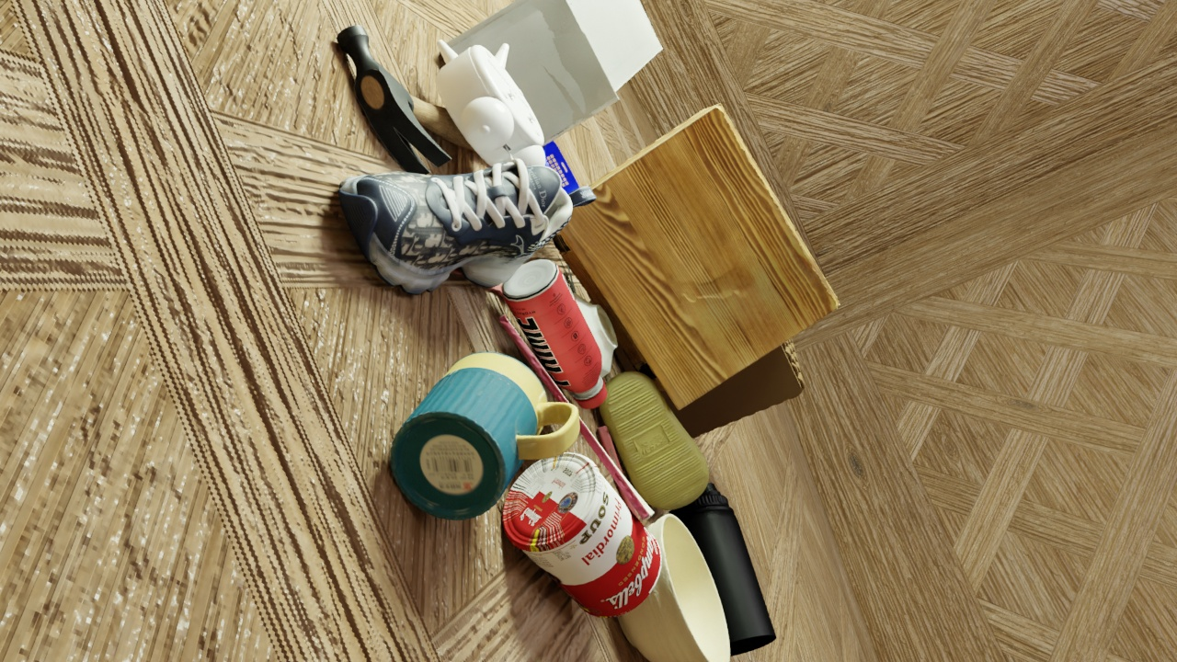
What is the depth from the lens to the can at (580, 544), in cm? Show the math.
Opposite edges: (522, 471), (648, 596)
Physical size parallel to the image plane ≈ 14.3 cm
Size in pixels = sqrt((648 - 522)^2 + (596 - 471)^2) = 177 px
Focal length ≈ 840 px
Distance = focal length * physical size / size in pixels = 840 * 14.3 / 177 = 67.9 cm
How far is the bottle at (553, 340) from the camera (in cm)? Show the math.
Opposite edges: (506, 279), (604, 400)
Physical size parallel to the image plane ≈ 16.1 cm
Size in pixels = sqrt((604 - 506)^2 + (400 - 279)^2) = 156 px
Distance = focal length * physical size / size in pixels = 840 * 16.1 / 156 = 86.7 cm
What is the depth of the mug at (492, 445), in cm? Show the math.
Opposite edges: (532, 371), (418, 508)
Physical size parallel to the image plane ≈ 12.2 cm
Size in pixels = sqrt((532 - 418)^2 + (508 - 371)^2) = 178 px
Distance = focal length * physical size / size in pixels = 840 * 12.2 / 178 = 57.6 cm
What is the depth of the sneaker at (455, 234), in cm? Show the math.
Opposite edges: (348, 226), (572, 203)
Physical size parallel to the image plane ≈ 18.8 cm
Size in pixels = sqrt((572 - 348)^2 + (226 - 203)^2) = 225 px
Distance = focal length * physical size / size in pixels = 840 * 18.8 / 225 = 70.2 cm
